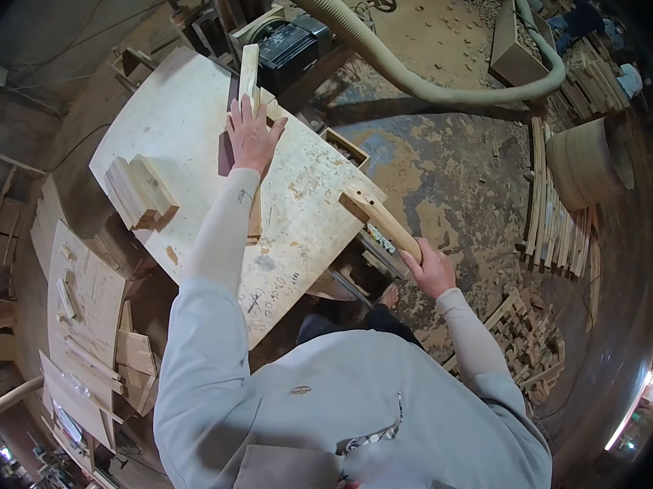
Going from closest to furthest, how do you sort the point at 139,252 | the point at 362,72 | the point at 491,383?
the point at 491,383 < the point at 139,252 < the point at 362,72

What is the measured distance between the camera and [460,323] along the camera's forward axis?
1.431 feet

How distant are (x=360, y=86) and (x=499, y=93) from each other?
1.165 m

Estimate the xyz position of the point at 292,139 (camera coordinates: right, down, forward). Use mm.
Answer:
(-77, -246, 546)

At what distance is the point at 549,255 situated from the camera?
4.706ft

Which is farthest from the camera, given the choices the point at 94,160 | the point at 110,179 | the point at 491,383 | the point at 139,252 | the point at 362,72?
the point at 362,72

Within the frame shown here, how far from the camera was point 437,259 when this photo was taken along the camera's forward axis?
516mm

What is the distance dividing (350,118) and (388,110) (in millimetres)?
272

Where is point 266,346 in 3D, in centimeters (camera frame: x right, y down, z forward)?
(-41.2, 71.7, 161.9)

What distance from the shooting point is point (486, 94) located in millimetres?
1368

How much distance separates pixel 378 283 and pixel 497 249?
51.08 inches

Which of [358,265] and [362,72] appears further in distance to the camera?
[362,72]

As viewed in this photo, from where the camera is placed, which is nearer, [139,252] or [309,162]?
[309,162]

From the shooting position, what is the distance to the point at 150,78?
1.710 ft

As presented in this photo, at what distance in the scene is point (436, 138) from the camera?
149.5 cm

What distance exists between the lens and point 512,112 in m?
1.598

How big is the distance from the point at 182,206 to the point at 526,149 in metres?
2.419

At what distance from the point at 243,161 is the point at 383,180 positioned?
1.168m

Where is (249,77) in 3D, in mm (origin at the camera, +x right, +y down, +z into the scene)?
(-183, -410, 494)

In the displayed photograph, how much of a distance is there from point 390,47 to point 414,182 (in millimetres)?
1193

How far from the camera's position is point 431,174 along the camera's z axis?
1512 millimetres

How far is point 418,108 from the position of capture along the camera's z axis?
140.1 cm
